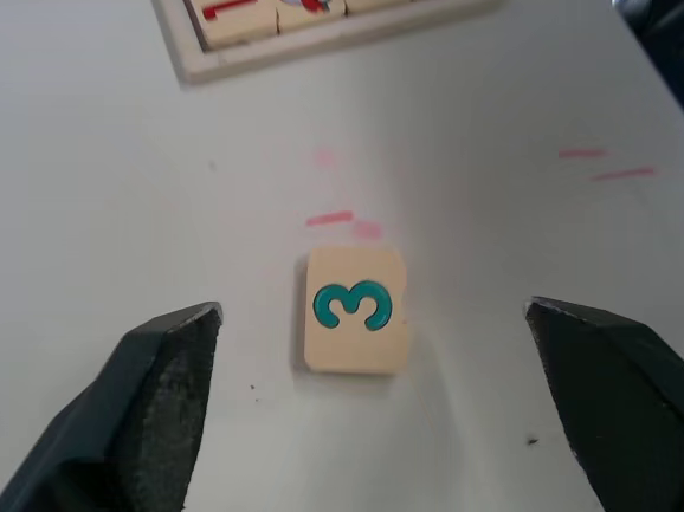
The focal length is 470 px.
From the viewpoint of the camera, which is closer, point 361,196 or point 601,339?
point 601,339

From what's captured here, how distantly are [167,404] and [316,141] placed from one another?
0.107 metres

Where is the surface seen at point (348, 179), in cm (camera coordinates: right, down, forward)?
(0.2, -2.5, 15.1)

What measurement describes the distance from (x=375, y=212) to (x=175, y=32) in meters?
0.102

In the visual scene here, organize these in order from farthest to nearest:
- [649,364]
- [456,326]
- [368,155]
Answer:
[368,155], [456,326], [649,364]

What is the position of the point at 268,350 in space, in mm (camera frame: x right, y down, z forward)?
(-20, 25, 125)

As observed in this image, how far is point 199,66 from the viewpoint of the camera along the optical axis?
164 mm

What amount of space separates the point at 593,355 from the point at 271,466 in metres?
0.075

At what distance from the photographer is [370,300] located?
129 millimetres

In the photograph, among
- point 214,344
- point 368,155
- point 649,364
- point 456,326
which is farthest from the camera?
point 368,155

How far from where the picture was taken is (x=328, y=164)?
6.00 inches

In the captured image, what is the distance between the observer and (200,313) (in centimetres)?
9.1

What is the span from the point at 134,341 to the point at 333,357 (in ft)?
0.202

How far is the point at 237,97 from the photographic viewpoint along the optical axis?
16.2cm

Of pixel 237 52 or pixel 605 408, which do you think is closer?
pixel 605 408

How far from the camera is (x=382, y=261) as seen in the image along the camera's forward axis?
0.447 ft

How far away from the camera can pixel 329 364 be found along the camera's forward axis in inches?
4.83

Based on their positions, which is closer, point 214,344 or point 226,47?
point 214,344

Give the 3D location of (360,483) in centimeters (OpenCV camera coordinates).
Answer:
(0.4, 5.5, 11.2)

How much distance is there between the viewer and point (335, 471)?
11.3 cm

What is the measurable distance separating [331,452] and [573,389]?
2.32 inches

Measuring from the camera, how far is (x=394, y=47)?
177 mm

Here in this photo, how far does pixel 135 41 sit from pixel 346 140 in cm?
8.8
